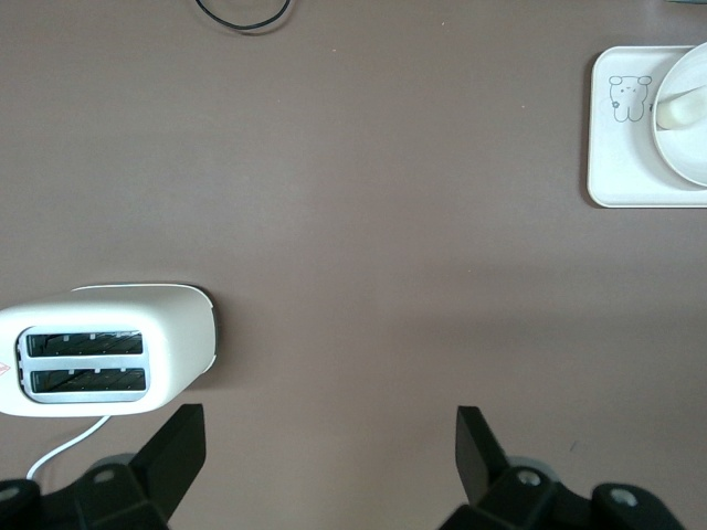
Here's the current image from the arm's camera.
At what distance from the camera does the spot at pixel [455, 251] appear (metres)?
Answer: Somewhere near 0.620 m.
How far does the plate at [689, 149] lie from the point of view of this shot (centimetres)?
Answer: Depth: 60.6 cm.
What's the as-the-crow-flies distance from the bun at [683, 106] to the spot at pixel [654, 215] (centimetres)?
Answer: 15.5 cm or so.
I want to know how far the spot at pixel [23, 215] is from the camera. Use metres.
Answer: I'd say 0.611 m.
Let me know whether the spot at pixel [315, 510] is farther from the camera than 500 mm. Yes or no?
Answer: yes
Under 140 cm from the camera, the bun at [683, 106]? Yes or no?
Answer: yes
